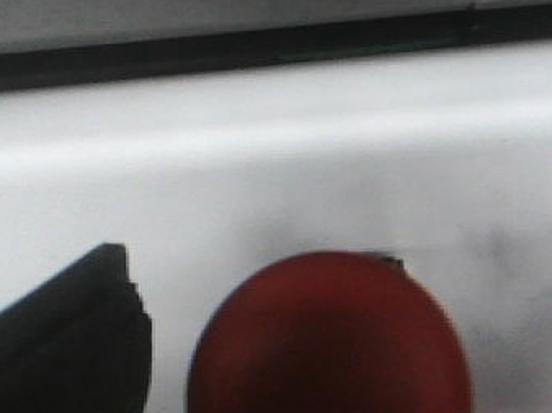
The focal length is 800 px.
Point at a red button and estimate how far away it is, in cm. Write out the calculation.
Location: (330, 381)
Opposite edges: (188, 401), (471, 401)
Size in pixels = 471 - 188 = 283 px
Physical size: about 3.9 cm
Distance from the camera = focal length * physical size / size in pixels = 800 * 3.9 / 283 = 11.0 cm
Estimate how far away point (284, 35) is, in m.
0.197
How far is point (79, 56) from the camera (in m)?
0.194
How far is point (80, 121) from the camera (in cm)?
19.3
